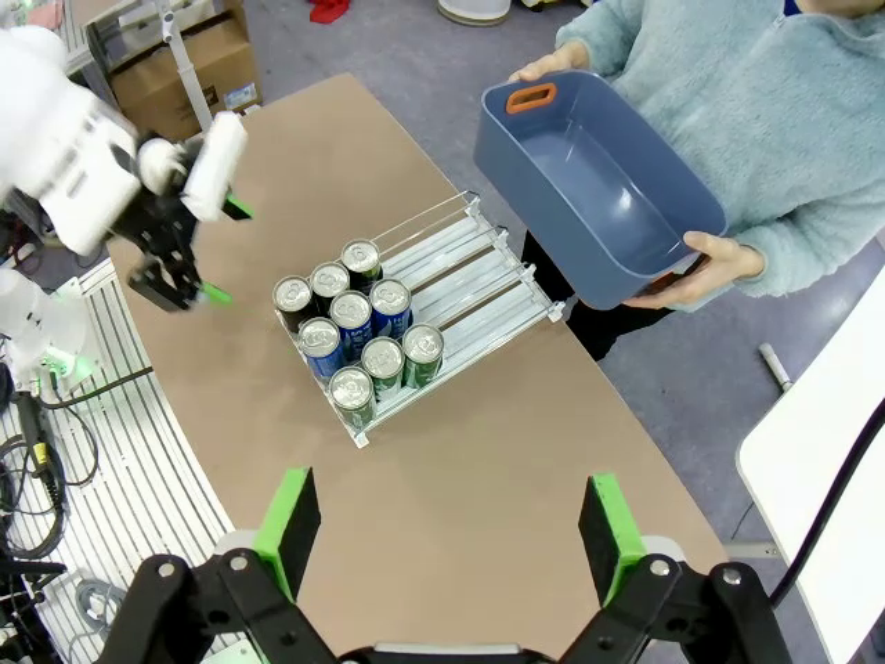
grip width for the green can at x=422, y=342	0.04 m
